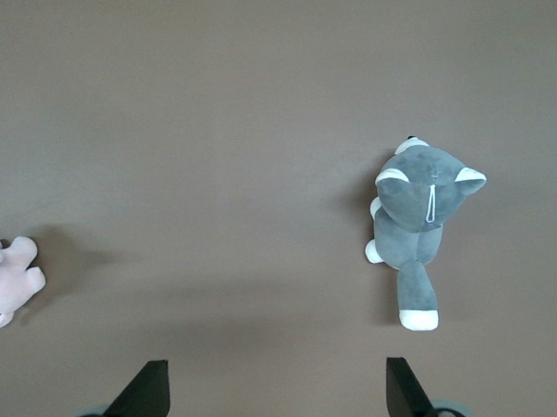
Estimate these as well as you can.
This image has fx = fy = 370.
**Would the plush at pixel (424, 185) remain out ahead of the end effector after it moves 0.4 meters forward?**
no

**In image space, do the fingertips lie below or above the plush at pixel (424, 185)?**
below

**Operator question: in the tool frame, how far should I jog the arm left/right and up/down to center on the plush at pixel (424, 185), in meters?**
0.167 meters right; 0.081 meters up

